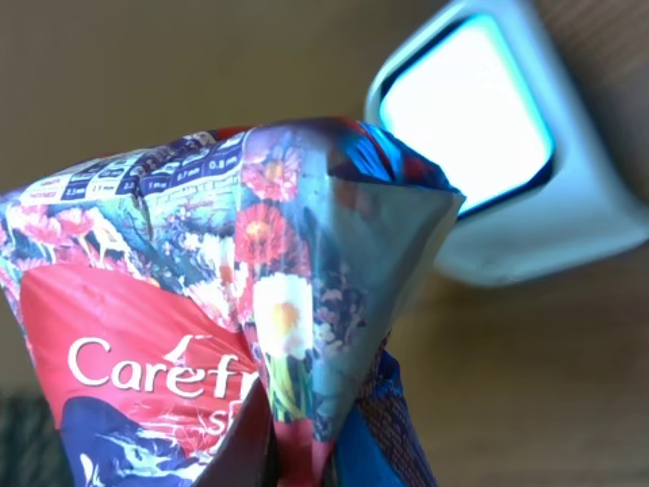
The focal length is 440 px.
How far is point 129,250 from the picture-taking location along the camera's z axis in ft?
0.289

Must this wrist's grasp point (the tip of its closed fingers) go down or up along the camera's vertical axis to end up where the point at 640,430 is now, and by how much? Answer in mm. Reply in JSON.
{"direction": "down", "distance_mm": 51}

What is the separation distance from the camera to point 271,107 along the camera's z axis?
0.386 metres

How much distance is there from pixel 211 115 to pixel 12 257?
0.315m

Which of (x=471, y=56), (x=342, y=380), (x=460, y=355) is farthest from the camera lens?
(x=460, y=355)

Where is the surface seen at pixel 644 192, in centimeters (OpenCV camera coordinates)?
(14.9, -2.4, 21.3)

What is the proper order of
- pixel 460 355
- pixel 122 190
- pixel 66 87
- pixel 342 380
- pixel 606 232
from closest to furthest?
pixel 342 380 < pixel 122 190 < pixel 606 232 < pixel 460 355 < pixel 66 87

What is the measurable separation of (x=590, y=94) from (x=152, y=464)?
0.259 m

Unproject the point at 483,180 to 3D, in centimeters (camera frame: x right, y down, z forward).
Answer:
(7.2, -2.9, 20.5)

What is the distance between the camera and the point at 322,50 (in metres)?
0.321

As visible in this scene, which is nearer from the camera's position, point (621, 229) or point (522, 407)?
point (621, 229)

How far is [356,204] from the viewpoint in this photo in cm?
6.5

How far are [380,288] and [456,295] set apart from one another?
0.238 metres

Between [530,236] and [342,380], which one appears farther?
[530,236]

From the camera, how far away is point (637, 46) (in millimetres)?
220

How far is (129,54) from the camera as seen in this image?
12.14 inches

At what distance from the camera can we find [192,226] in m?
0.081

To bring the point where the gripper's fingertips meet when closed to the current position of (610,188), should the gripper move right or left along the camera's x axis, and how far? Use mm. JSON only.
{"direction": "right", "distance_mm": 124}

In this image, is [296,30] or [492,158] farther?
[296,30]

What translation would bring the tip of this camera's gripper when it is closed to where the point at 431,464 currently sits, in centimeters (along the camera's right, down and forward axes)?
(7.7, 11.2, 20.0)

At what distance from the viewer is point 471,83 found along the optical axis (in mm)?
199

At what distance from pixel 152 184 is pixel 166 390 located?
4.3 cm

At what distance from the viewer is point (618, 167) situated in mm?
222

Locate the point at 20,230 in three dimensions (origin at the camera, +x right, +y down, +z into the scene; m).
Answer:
(-0.071, -0.003, 0.099)

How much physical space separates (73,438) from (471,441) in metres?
0.242

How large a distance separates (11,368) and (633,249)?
524 millimetres

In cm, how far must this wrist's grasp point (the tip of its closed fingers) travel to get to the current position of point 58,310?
5.7
